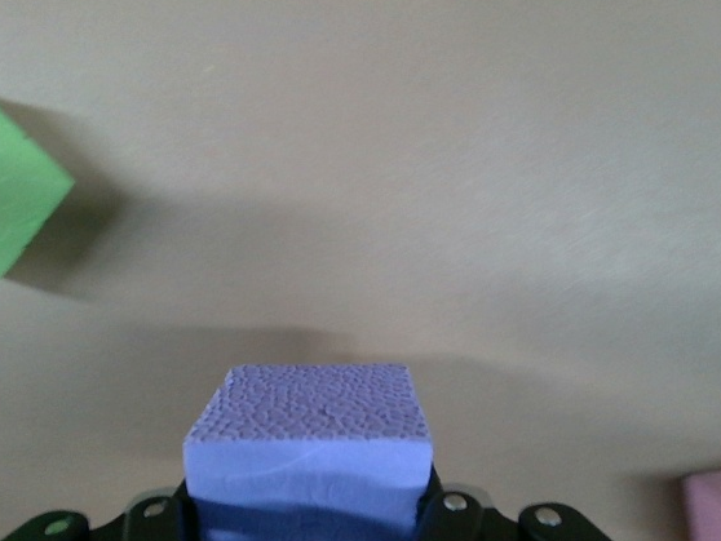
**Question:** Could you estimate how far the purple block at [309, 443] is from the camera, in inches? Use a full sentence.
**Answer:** The purple block at [309, 443] lies at roughly 4.4 inches from the camera.

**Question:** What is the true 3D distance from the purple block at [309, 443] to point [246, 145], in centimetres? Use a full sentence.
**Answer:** Measured point to point, the purple block at [309, 443] and point [246, 145] are 15.2 centimetres apart.

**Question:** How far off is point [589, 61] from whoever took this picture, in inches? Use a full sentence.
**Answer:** The depth of point [589, 61] is 8.7 inches.

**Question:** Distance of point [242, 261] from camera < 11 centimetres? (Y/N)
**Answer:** N.

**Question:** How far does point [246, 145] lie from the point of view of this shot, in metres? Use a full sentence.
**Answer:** Looking through the camera, point [246, 145] is about 0.224 metres away.

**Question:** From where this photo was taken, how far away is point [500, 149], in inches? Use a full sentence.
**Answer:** The distance between the lens and point [500, 149] is 8.8 inches.

